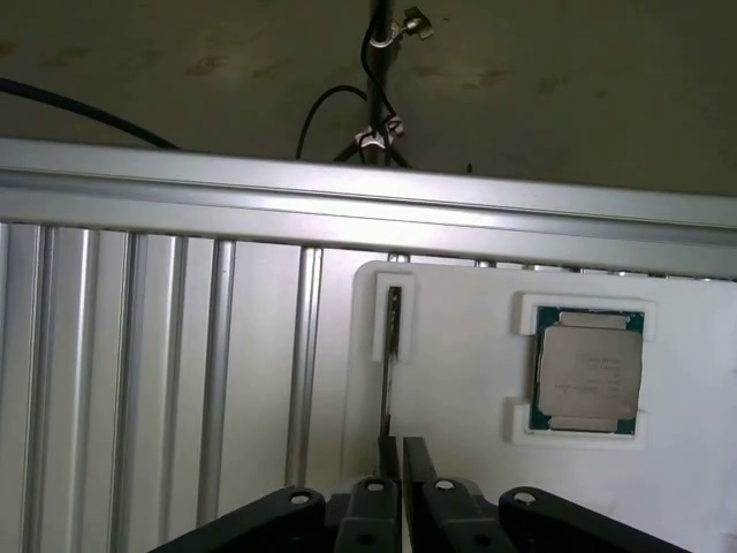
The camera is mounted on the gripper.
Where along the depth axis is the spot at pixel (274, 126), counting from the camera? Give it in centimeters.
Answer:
105.4
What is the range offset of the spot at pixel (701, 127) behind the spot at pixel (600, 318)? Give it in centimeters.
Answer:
87.7
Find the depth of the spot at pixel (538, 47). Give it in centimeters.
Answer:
106.5
